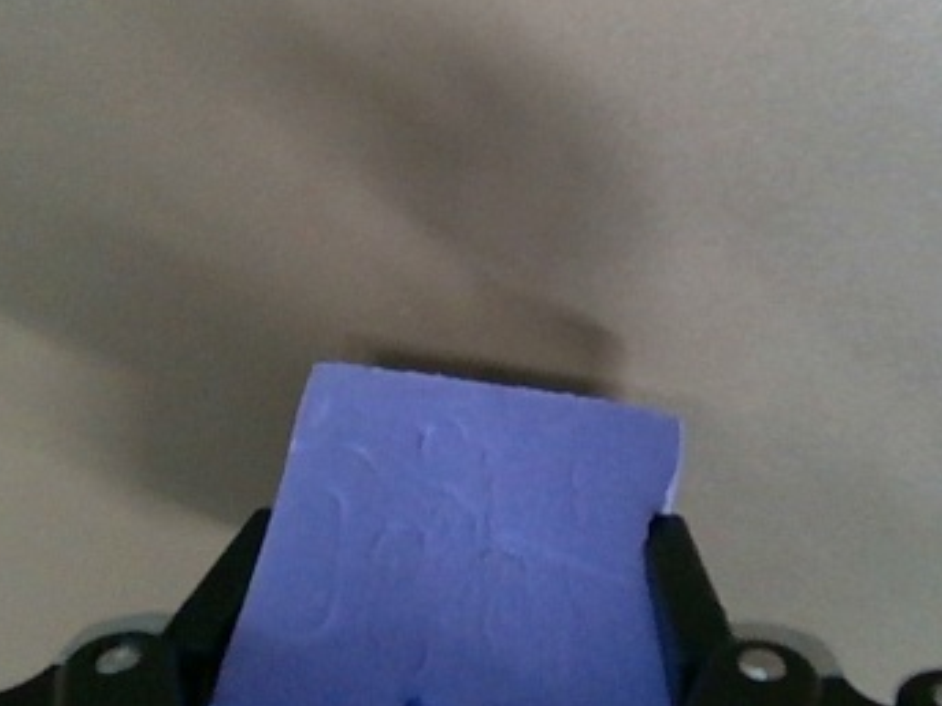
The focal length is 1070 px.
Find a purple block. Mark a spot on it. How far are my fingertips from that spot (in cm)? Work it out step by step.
Where the fingertips would meet: pixel (467, 598), depth ≈ 16.4 cm
Purple block: pixel (450, 584), depth ≈ 13.3 cm
Ahead = object depth - fingertip depth = 13.3 - 16.4 = -3.1 cm
Right of the fingertips ≈ 0.0 cm
Down from the fingertips ≈ -1.4 cm
Distance = √(ahead² + right² + down²) = √((-3.1)² + 0.0² + (-1.4)²) = 3.4 cm
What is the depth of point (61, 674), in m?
0.112
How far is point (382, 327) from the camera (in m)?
0.176
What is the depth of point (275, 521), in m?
0.137
